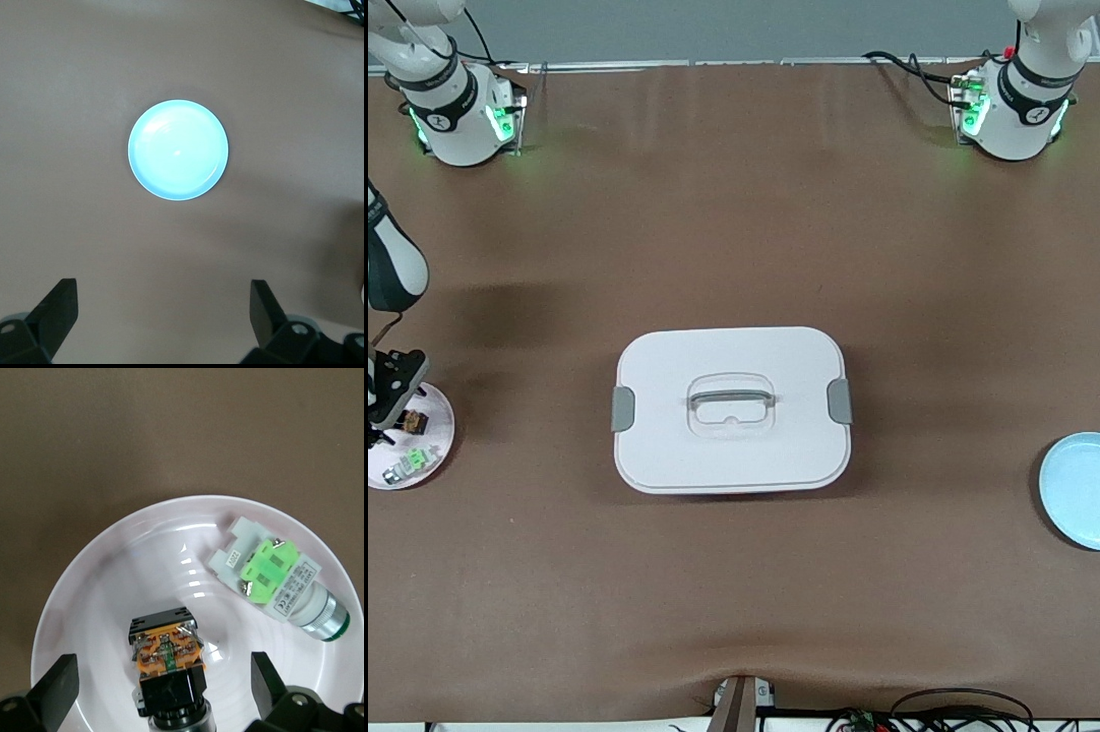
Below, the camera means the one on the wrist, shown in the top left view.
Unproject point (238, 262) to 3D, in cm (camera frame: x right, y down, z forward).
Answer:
(11.4, 16.3, 59.2)

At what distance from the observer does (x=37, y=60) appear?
1.801ft

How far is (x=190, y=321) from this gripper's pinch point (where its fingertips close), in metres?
0.50

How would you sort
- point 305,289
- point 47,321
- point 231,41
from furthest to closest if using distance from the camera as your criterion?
point 305,289 > point 231,41 > point 47,321

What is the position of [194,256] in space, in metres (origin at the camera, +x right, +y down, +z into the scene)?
(0.025, 0.149, 0.592)

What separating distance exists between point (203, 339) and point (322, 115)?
0.51 metres

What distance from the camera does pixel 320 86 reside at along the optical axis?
545 mm

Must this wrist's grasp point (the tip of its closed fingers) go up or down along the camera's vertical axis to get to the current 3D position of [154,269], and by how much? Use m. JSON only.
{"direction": "down", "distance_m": 0.113}

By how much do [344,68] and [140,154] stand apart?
411 millimetres

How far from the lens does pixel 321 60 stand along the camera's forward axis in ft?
1.77

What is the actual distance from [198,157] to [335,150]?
262 millimetres

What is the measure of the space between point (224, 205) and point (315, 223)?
0.18 meters

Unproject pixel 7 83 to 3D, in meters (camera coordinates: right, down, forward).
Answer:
(-0.330, -0.186, 0.555)

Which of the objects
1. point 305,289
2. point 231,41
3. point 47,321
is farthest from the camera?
point 305,289

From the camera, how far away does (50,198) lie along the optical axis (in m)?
0.58

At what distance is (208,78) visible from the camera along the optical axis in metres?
0.55

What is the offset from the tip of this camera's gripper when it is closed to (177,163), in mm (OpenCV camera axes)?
(2, -100, 400)

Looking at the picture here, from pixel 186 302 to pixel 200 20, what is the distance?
1.802 feet

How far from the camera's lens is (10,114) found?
56.2 cm

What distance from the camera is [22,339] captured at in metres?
0.10

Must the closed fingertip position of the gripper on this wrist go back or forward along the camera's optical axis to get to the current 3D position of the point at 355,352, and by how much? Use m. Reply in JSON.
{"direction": "back", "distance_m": 0.072}

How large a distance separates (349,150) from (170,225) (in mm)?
374

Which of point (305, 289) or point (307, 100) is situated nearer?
point (307, 100)

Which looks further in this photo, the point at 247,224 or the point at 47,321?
the point at 247,224

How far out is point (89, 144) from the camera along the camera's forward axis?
56.7cm

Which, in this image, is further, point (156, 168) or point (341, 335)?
point (341, 335)

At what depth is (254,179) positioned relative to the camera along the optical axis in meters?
0.57
